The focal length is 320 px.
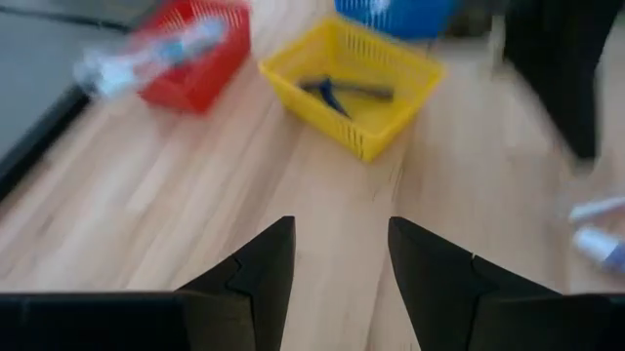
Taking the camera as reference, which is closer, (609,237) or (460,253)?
(460,253)

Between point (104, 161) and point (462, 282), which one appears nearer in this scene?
point (462, 282)

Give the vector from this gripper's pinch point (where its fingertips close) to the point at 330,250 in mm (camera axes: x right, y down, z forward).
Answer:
(3, 42, 158)

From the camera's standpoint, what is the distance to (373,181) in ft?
0.982

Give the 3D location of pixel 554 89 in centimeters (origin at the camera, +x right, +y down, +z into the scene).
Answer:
(12.9, -4.8, 16.8)

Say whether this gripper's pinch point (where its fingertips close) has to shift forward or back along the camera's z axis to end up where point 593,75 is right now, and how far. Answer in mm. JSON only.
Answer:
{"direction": "forward", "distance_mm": 44}

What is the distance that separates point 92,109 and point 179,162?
156mm

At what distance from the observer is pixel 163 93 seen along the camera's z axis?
0.332m

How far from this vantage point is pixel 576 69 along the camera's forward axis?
154 millimetres

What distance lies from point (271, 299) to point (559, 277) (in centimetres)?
26.4

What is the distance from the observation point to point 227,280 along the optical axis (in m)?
0.064

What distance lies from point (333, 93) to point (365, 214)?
0.501 ft

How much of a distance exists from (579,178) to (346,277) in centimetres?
23.1

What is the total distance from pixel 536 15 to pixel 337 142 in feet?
0.640

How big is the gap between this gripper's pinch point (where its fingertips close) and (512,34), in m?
0.156

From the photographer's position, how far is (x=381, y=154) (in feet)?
1.032

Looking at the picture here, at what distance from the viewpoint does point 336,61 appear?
1.237 ft

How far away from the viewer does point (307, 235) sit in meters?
0.276

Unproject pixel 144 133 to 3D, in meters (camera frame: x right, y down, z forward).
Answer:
(-0.194, -0.051, 0.356)

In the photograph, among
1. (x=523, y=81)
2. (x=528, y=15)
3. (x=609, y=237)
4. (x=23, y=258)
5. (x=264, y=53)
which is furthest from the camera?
(x=264, y=53)

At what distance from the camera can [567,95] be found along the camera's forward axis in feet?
0.534

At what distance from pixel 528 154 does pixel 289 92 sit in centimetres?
23.7

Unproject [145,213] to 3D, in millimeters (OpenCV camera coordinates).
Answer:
(-163, 33, 301)

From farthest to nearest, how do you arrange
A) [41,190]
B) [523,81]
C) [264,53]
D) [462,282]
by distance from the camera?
[264,53] > [41,190] > [523,81] > [462,282]

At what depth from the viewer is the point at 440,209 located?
27.9cm

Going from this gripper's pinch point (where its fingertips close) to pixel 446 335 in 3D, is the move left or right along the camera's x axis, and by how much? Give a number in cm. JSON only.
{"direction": "right", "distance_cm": 1.9}
